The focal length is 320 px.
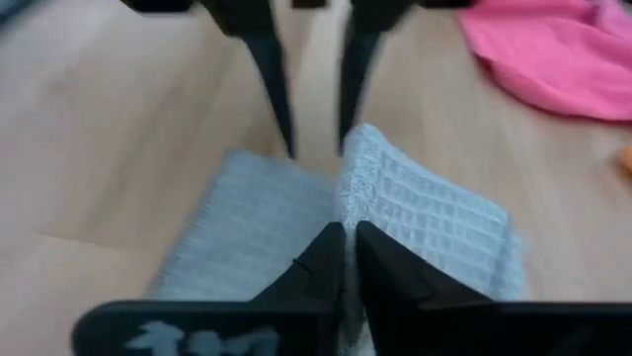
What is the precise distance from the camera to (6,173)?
15.2 centimetres

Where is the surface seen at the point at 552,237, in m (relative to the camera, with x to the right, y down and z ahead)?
(0.142, 0.035, 0.191)

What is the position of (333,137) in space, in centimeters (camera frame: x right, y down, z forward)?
(1.0, -2.6, 20.2)

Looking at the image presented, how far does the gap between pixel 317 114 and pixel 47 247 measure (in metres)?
0.156

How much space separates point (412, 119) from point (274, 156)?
0.104 meters

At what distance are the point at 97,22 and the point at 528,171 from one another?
31.7 centimetres

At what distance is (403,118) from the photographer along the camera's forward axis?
0.225 m

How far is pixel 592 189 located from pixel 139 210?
28.5 cm

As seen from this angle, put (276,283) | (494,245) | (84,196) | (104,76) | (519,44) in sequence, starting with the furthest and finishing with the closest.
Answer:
(519,44), (104,76), (494,245), (84,196), (276,283)

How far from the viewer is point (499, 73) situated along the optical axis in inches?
10.46

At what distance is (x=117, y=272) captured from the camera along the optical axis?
13.7 cm

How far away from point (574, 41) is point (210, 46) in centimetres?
35.3

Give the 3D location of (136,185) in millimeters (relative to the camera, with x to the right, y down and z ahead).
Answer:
(-91, 3, 161)

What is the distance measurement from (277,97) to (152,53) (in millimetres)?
125

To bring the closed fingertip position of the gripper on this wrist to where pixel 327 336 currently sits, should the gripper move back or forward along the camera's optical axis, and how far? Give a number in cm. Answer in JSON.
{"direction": "back", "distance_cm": 6.8}

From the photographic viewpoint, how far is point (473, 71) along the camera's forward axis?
27.4 cm

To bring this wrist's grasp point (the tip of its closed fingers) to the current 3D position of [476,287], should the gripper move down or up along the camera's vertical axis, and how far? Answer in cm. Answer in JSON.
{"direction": "down", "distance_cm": 3.5}

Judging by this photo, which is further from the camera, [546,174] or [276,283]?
[546,174]

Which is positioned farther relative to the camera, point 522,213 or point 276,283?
point 522,213

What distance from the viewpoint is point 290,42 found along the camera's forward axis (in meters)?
0.248

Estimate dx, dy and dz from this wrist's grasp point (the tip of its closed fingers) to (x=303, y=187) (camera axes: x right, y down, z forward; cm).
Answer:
(-1.8, -1.4, 6.9)

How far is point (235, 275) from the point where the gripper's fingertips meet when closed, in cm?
6.5

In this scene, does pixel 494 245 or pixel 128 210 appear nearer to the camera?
pixel 128 210

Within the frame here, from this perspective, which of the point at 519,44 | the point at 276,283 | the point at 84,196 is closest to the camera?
the point at 276,283

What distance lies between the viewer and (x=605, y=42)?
32.0 cm

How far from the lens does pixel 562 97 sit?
0.253 m

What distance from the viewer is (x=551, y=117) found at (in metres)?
0.259
